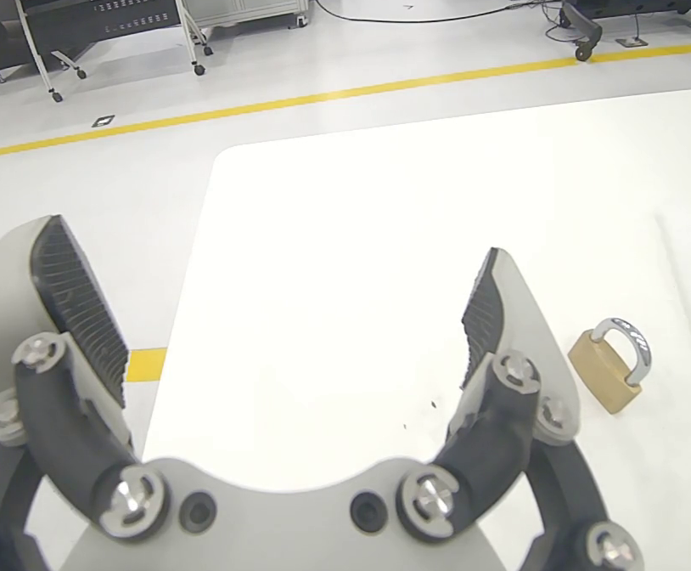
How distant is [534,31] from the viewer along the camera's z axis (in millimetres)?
2196

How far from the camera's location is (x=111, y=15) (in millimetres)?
2100

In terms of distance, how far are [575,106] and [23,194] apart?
2156 millimetres

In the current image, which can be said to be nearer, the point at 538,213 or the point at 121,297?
the point at 538,213

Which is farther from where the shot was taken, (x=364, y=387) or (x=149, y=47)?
(x=149, y=47)

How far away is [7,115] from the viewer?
7.459 ft

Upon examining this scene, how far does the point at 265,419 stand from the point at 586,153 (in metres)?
0.41

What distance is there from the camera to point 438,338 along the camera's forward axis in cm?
32.3

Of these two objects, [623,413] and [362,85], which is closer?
[623,413]

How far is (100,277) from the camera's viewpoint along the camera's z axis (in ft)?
4.30

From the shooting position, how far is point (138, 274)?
1.32 metres

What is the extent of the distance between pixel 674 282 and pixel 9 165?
2.61m

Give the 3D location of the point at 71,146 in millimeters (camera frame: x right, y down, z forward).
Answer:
(-1441, -719, 1892)

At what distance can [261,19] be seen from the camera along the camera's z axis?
283.1cm

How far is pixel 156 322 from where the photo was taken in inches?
46.82

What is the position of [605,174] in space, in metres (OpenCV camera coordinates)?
(0.256, -0.109, 0.413)

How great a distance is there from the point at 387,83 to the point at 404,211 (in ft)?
6.06
